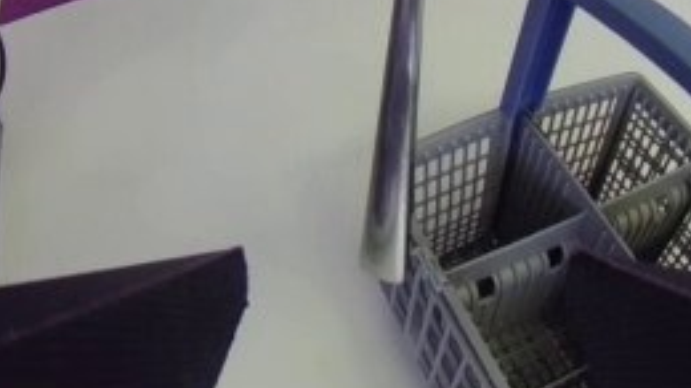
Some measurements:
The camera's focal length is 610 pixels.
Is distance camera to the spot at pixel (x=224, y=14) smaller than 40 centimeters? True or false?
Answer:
False
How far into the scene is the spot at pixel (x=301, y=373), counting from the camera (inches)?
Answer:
Approximately 13.8 inches
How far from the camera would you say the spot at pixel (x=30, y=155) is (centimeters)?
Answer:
Approximately 44.8 centimeters
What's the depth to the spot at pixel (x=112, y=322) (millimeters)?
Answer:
Approximately 68 millimeters
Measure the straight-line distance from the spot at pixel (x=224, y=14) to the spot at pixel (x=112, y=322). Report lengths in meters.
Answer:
Approximately 0.493 meters
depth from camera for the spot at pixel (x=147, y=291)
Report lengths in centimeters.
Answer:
Approximately 7.5 centimeters
